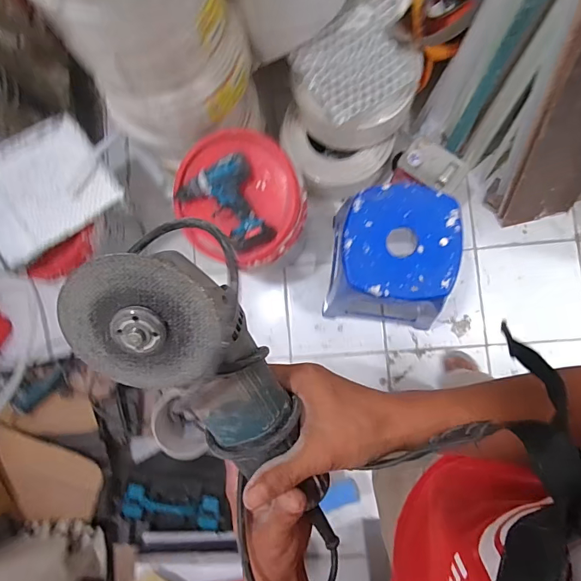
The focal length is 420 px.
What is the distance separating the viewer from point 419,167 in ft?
3.632

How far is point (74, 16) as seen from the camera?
0.701 meters

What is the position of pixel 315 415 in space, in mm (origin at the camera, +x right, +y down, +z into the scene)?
(19, 96, 323)

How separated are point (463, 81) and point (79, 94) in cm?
112.9

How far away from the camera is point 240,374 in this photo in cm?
28.3

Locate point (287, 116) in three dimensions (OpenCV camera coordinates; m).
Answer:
(-0.009, -0.522, 1.251)

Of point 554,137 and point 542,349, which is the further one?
point 542,349

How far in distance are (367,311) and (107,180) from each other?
32.36 inches

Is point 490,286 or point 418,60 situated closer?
point 418,60

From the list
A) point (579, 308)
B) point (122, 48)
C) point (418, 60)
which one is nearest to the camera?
point (122, 48)

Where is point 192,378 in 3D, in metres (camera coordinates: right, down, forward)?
(-0.059, 0.053, 0.253)

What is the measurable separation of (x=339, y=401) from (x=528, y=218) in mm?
1152

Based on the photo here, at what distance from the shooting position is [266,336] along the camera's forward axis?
4.419 ft

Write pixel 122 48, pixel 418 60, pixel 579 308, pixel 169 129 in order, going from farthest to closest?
pixel 579 308, pixel 418 60, pixel 169 129, pixel 122 48

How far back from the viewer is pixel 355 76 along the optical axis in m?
1.038

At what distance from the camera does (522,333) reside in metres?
1.278

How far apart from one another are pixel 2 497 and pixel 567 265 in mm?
1727

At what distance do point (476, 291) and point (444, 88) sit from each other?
23.84 inches

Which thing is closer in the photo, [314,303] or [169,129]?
[169,129]

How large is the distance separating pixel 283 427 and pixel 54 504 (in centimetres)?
117.5

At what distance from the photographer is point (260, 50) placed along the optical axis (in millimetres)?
1029

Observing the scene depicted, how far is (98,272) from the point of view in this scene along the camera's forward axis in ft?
0.723

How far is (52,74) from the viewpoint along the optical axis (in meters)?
1.284
